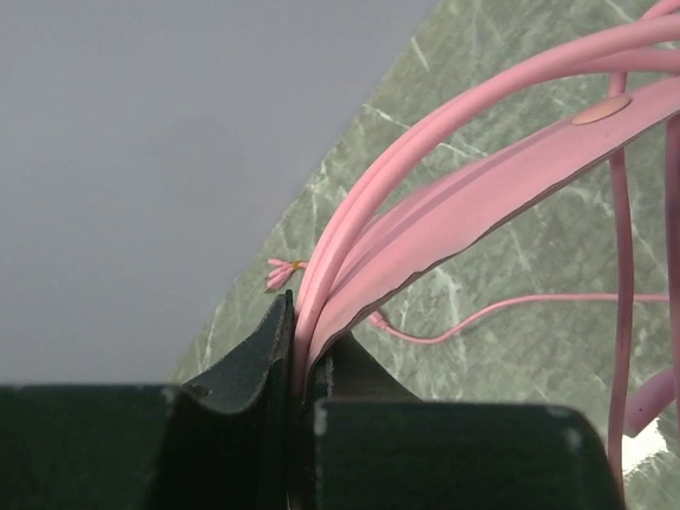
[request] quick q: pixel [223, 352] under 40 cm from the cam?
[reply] no
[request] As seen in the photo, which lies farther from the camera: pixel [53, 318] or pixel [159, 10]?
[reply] pixel [53, 318]
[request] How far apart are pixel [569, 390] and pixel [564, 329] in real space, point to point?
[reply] 4.2 cm
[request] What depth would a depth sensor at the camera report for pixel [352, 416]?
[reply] 3.4 cm
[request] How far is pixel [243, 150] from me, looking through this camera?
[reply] 54.2 cm
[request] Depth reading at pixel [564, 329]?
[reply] 33.8 cm
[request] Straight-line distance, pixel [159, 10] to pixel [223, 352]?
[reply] 42.2 cm
